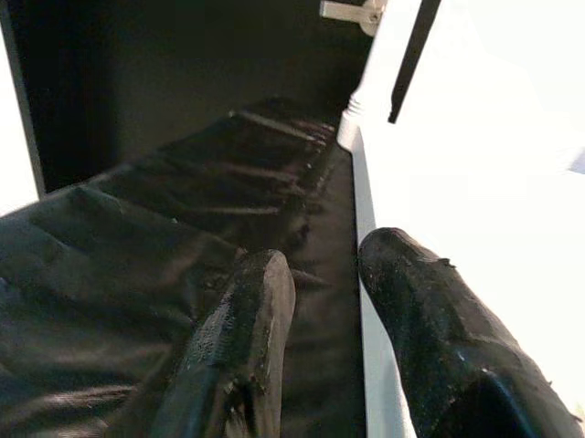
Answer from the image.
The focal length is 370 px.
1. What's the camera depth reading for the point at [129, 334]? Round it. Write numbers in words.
Sixteen centimetres
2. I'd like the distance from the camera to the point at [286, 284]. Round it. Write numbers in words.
Nine centimetres
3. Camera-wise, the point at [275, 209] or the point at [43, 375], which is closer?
The point at [43, 375]
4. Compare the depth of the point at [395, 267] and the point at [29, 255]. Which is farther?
The point at [29, 255]
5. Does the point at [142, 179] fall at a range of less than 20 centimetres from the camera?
Nope
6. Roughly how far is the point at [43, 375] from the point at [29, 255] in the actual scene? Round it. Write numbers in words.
Seven centimetres
